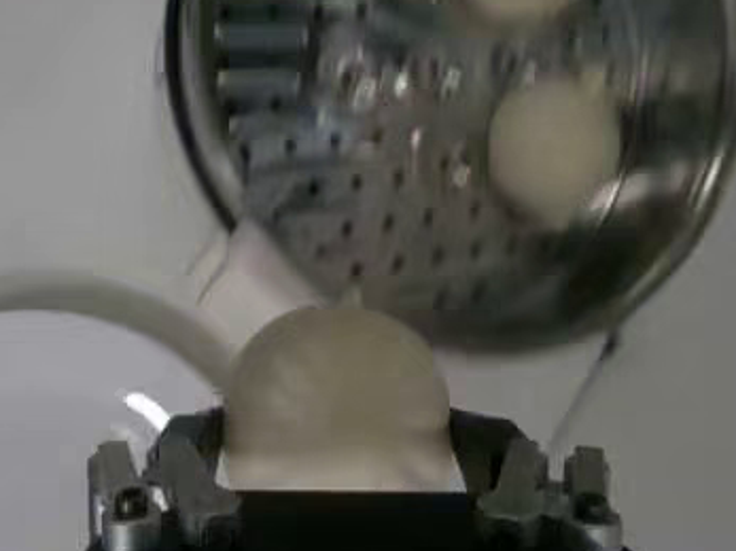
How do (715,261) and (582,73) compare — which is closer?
(582,73)

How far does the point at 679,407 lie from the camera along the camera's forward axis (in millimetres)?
662

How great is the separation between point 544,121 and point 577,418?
1.088ft

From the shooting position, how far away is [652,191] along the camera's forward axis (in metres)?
0.376

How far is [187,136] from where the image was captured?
327mm

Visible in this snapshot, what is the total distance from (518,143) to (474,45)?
0.062 m

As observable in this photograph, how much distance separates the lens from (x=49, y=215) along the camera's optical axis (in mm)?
446

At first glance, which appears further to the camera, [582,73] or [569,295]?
[582,73]

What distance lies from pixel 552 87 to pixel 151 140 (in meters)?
0.264

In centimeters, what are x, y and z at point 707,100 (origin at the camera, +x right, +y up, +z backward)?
(17.4, 9.1, -37.2)

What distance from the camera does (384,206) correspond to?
0.383 meters

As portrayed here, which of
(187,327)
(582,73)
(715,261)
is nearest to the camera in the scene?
(582,73)

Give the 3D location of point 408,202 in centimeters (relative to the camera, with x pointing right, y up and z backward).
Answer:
(2.1, 4.1, -38.8)

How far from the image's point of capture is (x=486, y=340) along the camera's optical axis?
1.100 feet

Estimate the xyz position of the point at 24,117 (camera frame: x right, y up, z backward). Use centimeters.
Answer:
(-22.7, 10.4, -43.7)

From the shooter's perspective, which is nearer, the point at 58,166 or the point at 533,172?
the point at 533,172

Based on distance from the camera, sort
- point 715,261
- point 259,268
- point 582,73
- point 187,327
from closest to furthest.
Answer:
point 259,268 → point 582,73 → point 187,327 → point 715,261

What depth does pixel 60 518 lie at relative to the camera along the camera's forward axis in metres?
0.459

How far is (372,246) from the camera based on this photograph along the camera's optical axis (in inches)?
14.99

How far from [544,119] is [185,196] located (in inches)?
9.71

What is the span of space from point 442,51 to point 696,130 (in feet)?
0.452

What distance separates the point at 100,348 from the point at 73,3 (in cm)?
23.3

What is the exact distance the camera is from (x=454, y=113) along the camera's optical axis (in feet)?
1.286
